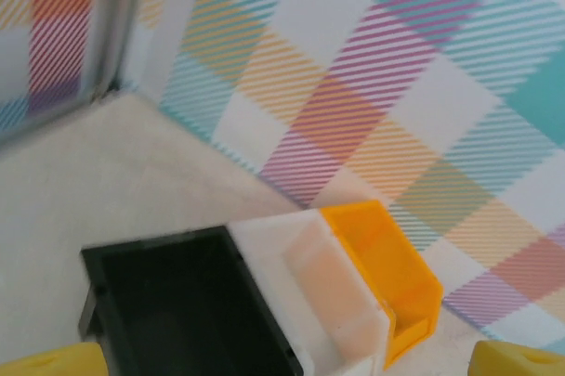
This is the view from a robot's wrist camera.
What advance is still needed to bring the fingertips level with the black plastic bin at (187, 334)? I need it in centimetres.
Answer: 18.4 cm.
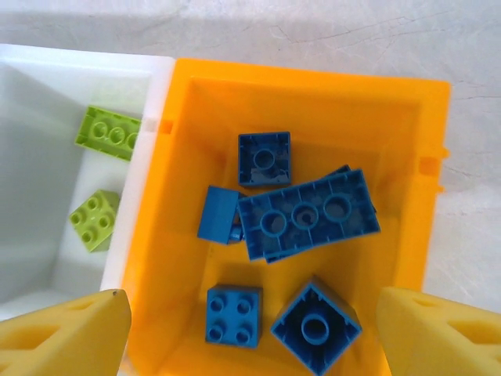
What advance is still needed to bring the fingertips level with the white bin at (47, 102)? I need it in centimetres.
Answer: 14.0 cm.
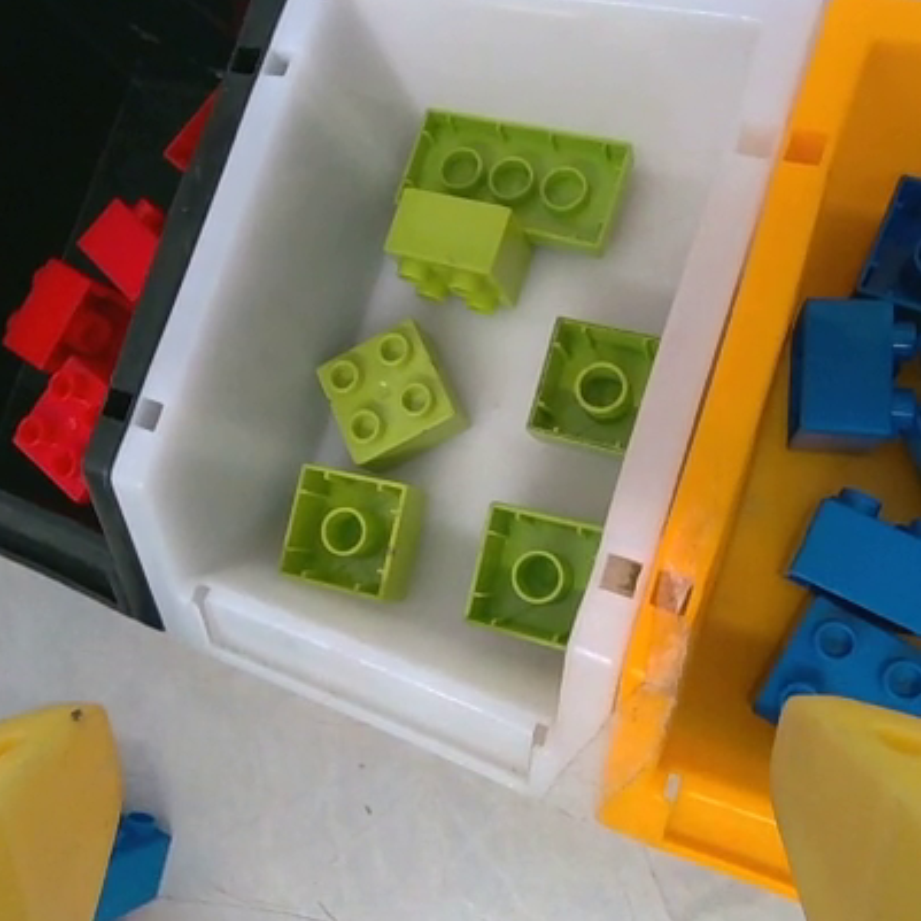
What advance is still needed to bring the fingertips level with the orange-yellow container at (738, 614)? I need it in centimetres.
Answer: 11.5 cm.
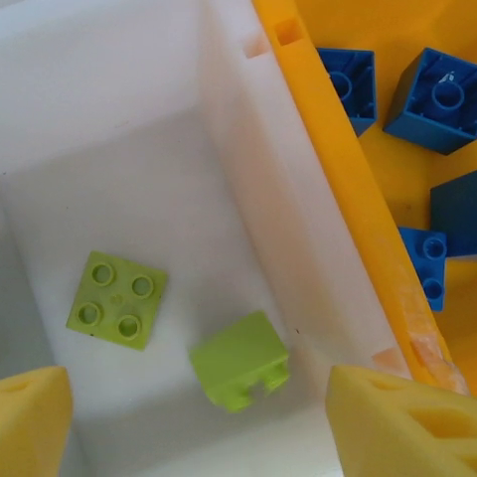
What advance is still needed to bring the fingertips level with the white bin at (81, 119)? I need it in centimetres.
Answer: 9.7 cm.
